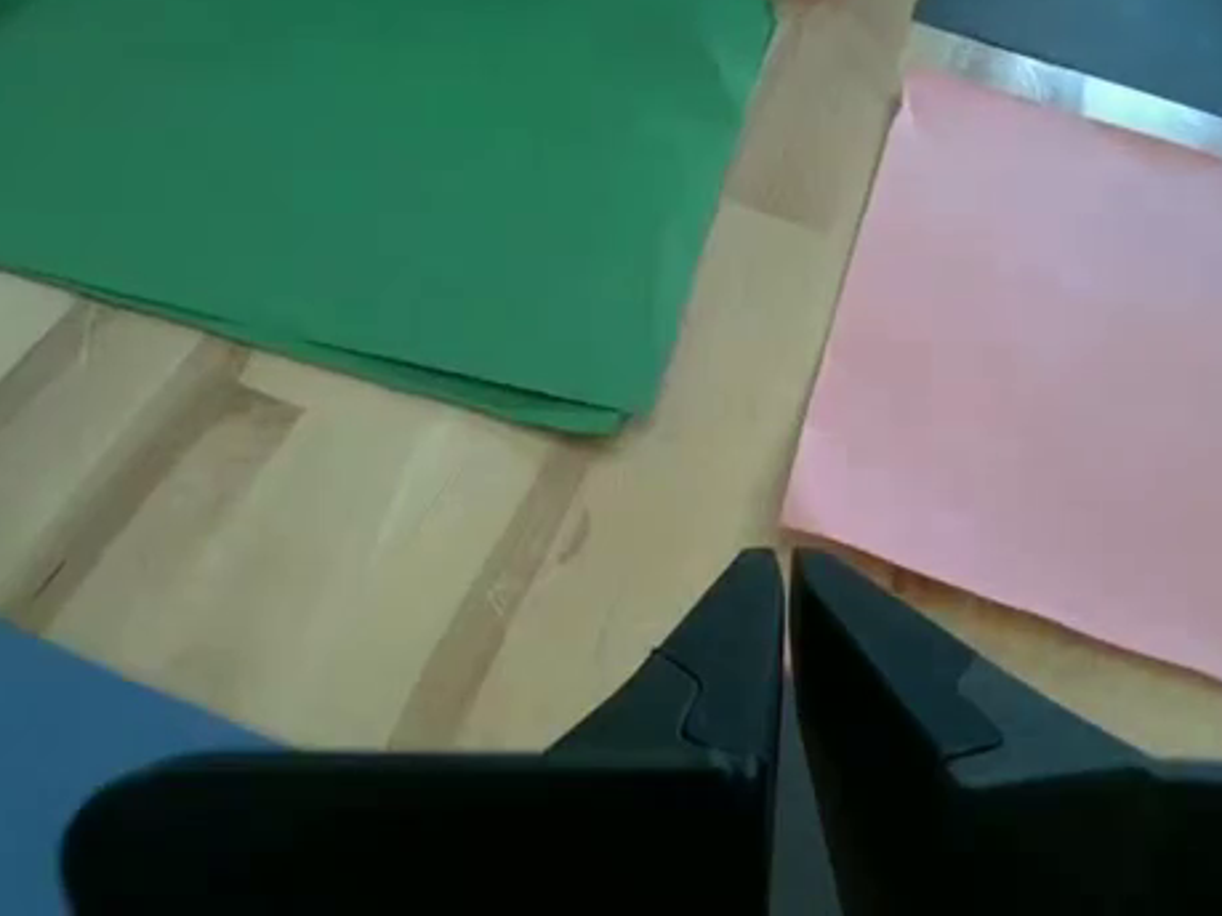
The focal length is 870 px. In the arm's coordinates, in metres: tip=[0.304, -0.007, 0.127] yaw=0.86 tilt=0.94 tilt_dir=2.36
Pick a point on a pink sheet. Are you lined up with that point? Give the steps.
Pink sheet: at (1170, 411)
Going straight down, the gripper lands at: (677, 803)
Gap right in the picture: about 0.164 m
Gap up in the picture: about 0.124 m
Picture right, in the arm's axes = (cos(yaw), sin(yaw)) = (cos(0.86), sin(0.86)) = (0.652, 0.758)
Picture up, in the arm's axes = (-sin(yaw), cos(yaw)) = (-0.758, 0.652)
Move = gap right * picture right + gap up * picture up = 0.164 * (0.652, 0.758) + 0.124 * (-0.758, 0.652) = (0.013, 0.205) m
Target = tip + move = (0.304, -0.007) + (0.013, 0.205) = (0.317, 0.198) m
Length of the move = sqrt(0.013^2 + 0.205^2) = 0.205 m
Lined up (within 0.02 m)? 0.205 >= 0.02, so no
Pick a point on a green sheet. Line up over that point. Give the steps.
Green sheet: at (360, 158)
Going straight down, the gripper lands at: (677, 803)
Gap right in the picture: about -0.118 m
Gap up in the picture: about 0.215 m
Picture right, in the arm's axes = (cos(yaw), sin(yaw)) = (cos(0.86), sin(0.86)) = (0.652, 0.758)
Picture up, in the arm's axes = (-sin(yaw), cos(yaw)) = (-0.758, 0.652)
Move = gap right * picture right + gap up * picture up = -0.118 * (0.652, 0.758) + 0.215 * (-0.758, 0.652) = (-0.240, 0.051) m
Target = tip + move = (0.304, -0.007) + (-0.240, 0.051) = (0.064, 0.044) m
Length of the move = sqrt((-0.240)^2 + 0.051^2) = 0.245 m
Lined up to begin with (within 0.02 m)? 0.245 >= 0.02, so no
